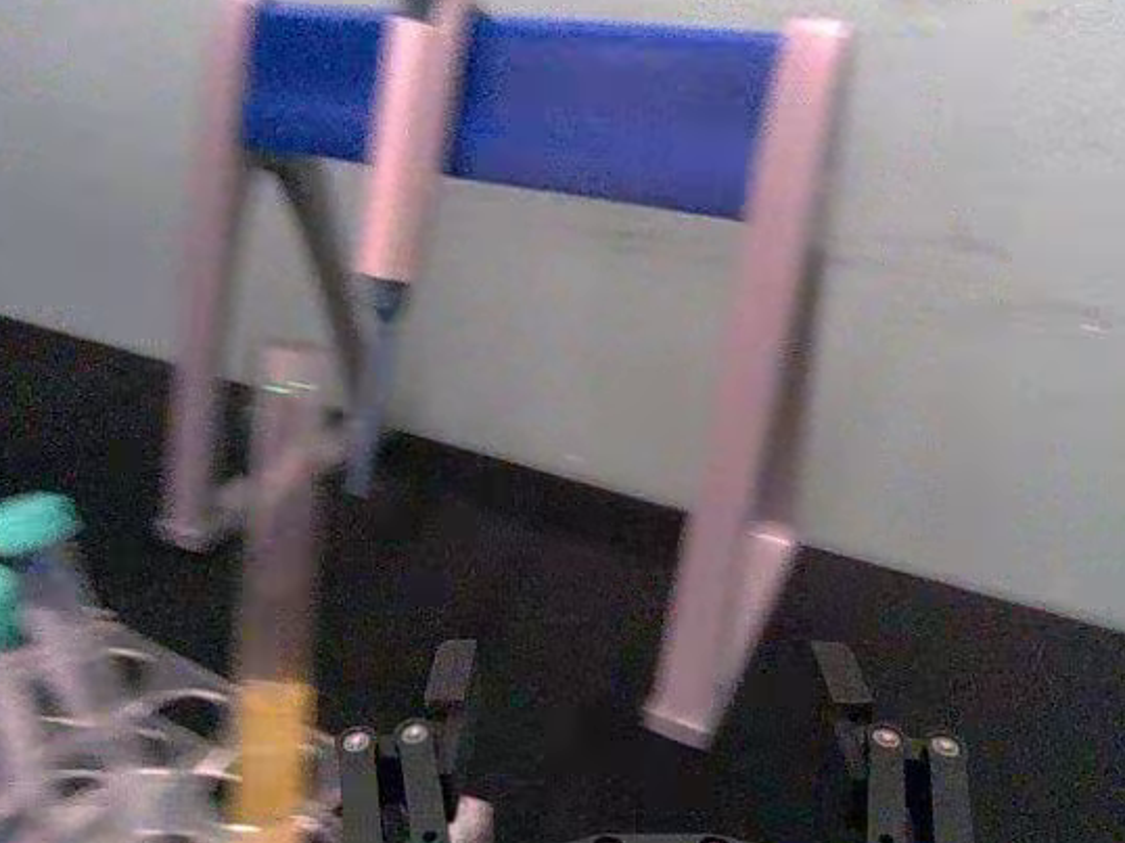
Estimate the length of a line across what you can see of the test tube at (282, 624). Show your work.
True size ≈ 1.9 cm
Opposite edges: (239, 623), (312, 625)
Size in pixels = sqrt((312 - 239)^2 + (625 - 623)^2) = 73 px
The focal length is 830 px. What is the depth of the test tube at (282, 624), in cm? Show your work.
Distance = focal length * true size / size in pixels = 830 * 1.9 / 73 = 21.6 cm
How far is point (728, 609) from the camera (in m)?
0.323
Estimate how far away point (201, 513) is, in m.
0.432
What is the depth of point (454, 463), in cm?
53.8
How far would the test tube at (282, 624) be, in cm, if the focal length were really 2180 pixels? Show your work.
Distance = focal length * true size / size in pixels = 2180 * 1.9 / 73 = 56.7 cm
